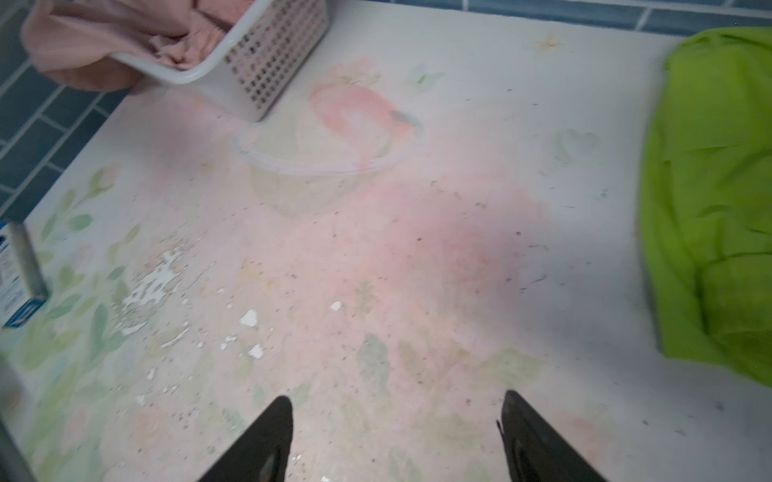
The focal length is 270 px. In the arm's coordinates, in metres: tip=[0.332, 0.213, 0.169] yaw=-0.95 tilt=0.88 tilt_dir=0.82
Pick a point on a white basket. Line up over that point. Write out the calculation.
White basket: pixel (247, 69)
Where the gripper would land: (431, 383)
Error right in the image ≈ -0.191 m
Error up in the image ≈ 0.323 m
Image right, in the arm's axes = (cos(yaw), sin(yaw)) = (cos(-0.95), sin(-0.95)) = (0.582, -0.813)
Image up, in the arm's axes = (-sin(yaw), cos(yaw)) = (0.813, 0.582)
Move = error right × image right + error up × image up = -0.191 × (0.582, -0.813) + 0.323 × (0.813, 0.582) = (0.151, 0.343) m
New position = tip + move = (0.332, 0.213) + (0.151, 0.343) = (0.483, 0.556) m
Length of the move = √(0.151² + 0.343²) = 0.375 m
Lined up before moving (within 0.02 m)? 0.375 ≥ 0.02, so no
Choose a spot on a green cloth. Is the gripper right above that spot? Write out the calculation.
Green cloth: pixel (706, 184)
Where the gripper would land: (431, 383)
Error right in the image ≈ 0.229 m
Error up in the image ≈ 0.136 m
Image right, in the arm's axes = (cos(yaw), sin(yaw)) = (cos(-0.95), sin(-0.95)) = (0.582, -0.813)
Image up, in the arm's axes = (-sin(yaw), cos(yaw)) = (0.813, 0.582)
Move = error right × image right + error up × image up = 0.229 × (0.582, -0.813) + 0.136 × (0.813, 0.582) = (0.244, -0.107) m
New position = tip + move = (0.332, 0.213) + (0.244, -0.107) = (0.576, 0.106) m
Length of the move = √(0.244² + (-0.107)²) = 0.266 m
Lined up (within 0.02 m)? 0.266 ≥ 0.02, so no
